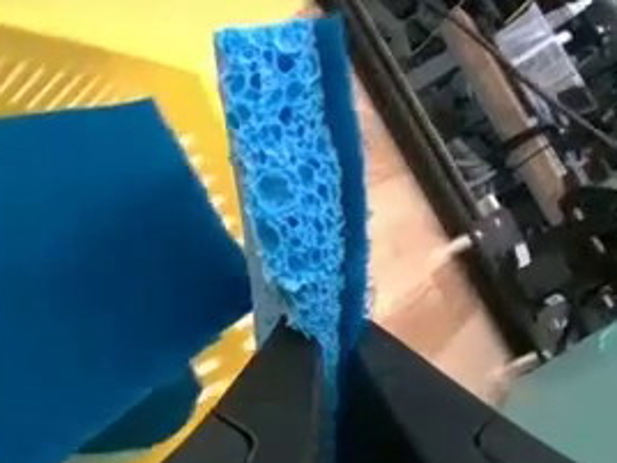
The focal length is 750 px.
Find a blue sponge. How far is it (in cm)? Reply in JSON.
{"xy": [279, 61], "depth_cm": 9.2}
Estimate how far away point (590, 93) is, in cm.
208.2
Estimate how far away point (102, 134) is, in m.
0.18
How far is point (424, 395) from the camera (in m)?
0.08
